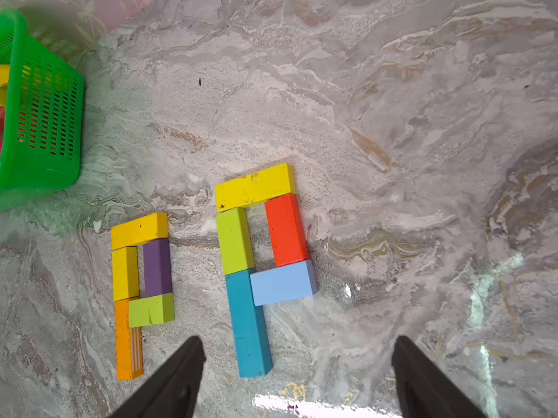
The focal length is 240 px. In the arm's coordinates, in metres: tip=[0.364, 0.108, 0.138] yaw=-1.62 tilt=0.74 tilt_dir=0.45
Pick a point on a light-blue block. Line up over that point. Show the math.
Light-blue block: at (255, 362)
Going straight down, the gripper lands at: (355, 301)
Gap right in the image ≈ -0.090 m
Gap up in the image ≈ -0.055 m
Image right, in the arm's axes = (cos(yaw), sin(yaw)) = (cos(-1.62), sin(-1.62)) = (-0.049, -0.999)
Image up, in the arm's axes = (-sin(yaw), cos(yaw)) = (0.999, -0.049)
Move = gap right × image right + gap up × image up = -0.090 × (-0.049, -0.999) + (-0.055) × (0.999, -0.049) = (-0.051, 0.093) m
New position = tip + move = (0.364, 0.108) + (-0.051, 0.093) = (0.313, 0.201) m
Length of the move = √((-0.051)² + 0.093²) = 0.106 m
Lined up already (within 0.02 m)? 0.106 ≥ 0.02, so no
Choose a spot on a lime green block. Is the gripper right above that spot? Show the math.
Lime green block: at (233, 229)
Going straight down, the gripper lands at: (355, 301)
Gap right in the image ≈ -0.118 m
Gap up in the image ≈ 0.060 m
Image right, in the arm's axes = (cos(yaw), sin(yaw)) = (cos(-1.62), sin(-1.62)) = (-0.049, -0.999)
Image up, in the arm's axes = (-sin(yaw), cos(yaw)) = (0.999, -0.049)
Move = gap right × image right + gap up × image up = -0.118 × (-0.049, -0.999) + 0.060 × (0.999, -0.049) = (0.066, 0.115) m
New position = tip + move = (0.364, 0.108) + (0.066, 0.115) = (0.430, 0.223) m
Length of the move = √(0.066² + 0.115²) = 0.133 m
Lined up (within 0.02 m)? 0.133 ≥ 0.02, so no
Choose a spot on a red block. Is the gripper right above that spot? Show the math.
Red block: at (288, 240)
Going straight down, the gripper lands at: (355, 301)
Gap right in the image ≈ -0.055 m
Gap up in the image ≈ 0.049 m
Image right, in the arm's axes = (cos(yaw), sin(yaw)) = (cos(-1.62), sin(-1.62)) = (-0.049, -0.999)
Image up, in the arm's axes = (-sin(yaw), cos(yaw)) = (0.999, -0.049)
Move = gap right × image right + gap up × image up = -0.055 × (-0.049, -0.999) + 0.049 × (0.999, -0.049) = (0.052, 0.053) m
New position = tip + move = (0.364, 0.108) + (0.052, 0.053) = (0.416, 0.161) m
Length of the move = √(0.052² + 0.053²) = 0.074 m
Lined up (within 0.02 m)? 0.074 ≥ 0.02, so no
